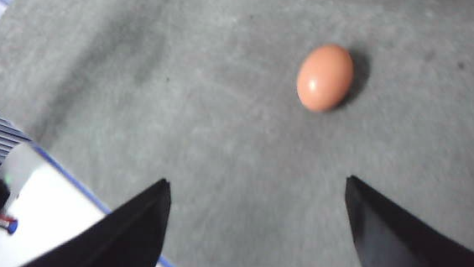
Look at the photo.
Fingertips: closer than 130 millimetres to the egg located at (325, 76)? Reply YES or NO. NO
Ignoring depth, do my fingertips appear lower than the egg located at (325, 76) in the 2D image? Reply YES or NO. YES
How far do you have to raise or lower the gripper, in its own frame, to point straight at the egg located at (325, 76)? down 22 millimetres
